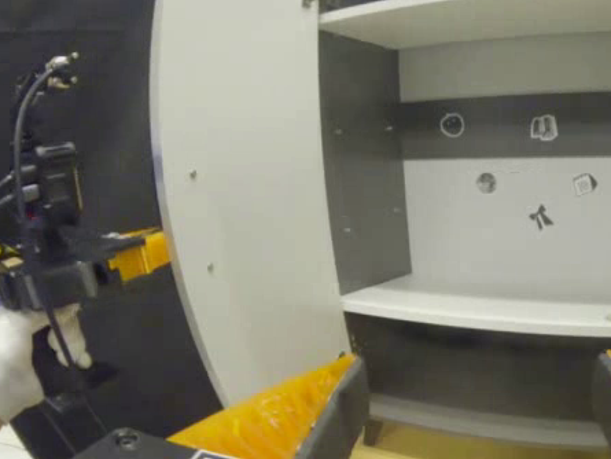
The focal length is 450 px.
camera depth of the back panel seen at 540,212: 0.715 m
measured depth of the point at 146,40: 1.117 m
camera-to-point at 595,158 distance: 0.621 m
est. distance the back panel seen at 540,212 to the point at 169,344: 1.069 m
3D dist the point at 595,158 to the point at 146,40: 1.193 m
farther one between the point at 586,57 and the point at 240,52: the point at 586,57
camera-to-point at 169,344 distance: 1.230 m
